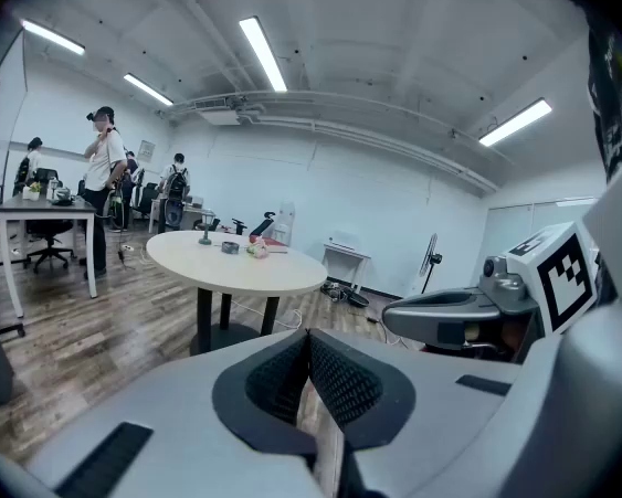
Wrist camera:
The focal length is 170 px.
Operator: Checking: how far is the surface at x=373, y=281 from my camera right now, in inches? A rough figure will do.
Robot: 130 in
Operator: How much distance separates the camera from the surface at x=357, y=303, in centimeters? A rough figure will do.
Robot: 249 cm
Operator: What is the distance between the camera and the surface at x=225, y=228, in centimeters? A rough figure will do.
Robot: 333 cm
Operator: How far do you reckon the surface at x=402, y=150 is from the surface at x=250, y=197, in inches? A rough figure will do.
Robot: 127 in
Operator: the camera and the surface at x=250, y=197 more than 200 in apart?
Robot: No
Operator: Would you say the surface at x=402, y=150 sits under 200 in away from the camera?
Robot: Yes
